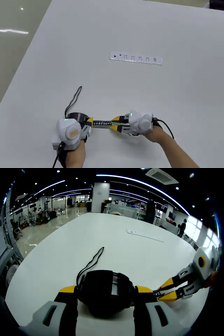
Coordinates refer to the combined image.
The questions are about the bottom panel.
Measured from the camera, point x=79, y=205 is 487.2 cm away.
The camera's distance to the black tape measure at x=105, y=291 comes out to 7.1 cm.
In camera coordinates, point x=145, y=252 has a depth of 29.0 cm.
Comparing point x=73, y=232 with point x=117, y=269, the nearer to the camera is point x=117, y=269.
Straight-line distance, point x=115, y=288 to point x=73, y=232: 37.5 cm.
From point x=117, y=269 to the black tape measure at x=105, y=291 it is 13.5 cm.
